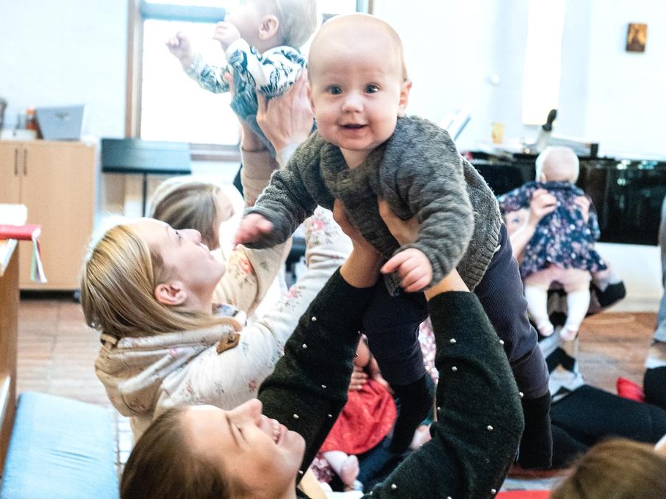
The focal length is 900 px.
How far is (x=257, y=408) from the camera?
1.31 metres

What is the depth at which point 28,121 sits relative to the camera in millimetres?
6968

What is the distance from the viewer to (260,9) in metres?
2.14

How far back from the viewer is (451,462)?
1.20 metres

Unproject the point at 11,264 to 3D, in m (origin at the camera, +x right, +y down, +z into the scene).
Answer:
(-1.06, 0.05, 2.98)

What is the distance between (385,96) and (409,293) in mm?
361

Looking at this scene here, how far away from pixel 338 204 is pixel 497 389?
430mm

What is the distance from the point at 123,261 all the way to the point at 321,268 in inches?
15.8

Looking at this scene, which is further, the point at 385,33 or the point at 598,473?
the point at 385,33

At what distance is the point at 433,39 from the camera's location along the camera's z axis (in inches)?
302

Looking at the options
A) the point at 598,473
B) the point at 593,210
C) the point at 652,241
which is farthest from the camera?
the point at 652,241

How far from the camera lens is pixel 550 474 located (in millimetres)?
3964

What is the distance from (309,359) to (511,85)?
22.0ft

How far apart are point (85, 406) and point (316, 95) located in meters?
2.67

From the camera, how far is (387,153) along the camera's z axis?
134 cm

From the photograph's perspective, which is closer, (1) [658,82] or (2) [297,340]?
(2) [297,340]

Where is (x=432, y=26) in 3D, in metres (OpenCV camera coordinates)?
(0.84, -1.89, 7.67)

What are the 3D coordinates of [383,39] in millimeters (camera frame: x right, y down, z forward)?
(74, -310, 1326)

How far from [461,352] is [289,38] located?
4.05ft

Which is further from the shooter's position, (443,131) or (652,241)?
(652,241)

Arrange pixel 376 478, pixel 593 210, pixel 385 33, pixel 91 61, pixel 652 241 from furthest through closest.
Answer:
pixel 91 61, pixel 652 241, pixel 593 210, pixel 376 478, pixel 385 33

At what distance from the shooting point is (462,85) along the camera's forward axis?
7750mm

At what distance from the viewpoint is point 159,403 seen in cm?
181
